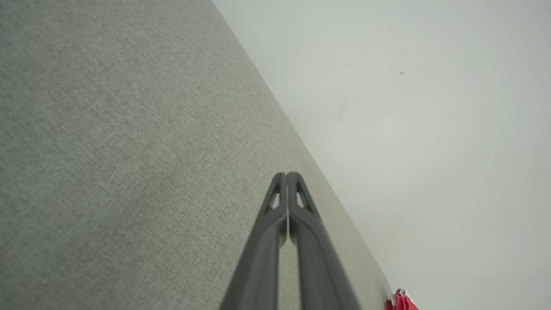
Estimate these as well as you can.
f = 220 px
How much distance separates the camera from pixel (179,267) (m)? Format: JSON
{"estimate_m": 0.137}
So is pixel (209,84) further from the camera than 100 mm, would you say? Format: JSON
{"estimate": true}
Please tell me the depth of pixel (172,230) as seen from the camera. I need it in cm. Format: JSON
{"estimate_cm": 14.1}
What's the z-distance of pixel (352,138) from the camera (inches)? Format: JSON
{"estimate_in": 24.8}
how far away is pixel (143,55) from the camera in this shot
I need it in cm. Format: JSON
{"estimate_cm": 16.9}
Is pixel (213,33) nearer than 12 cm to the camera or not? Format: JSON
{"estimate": false}
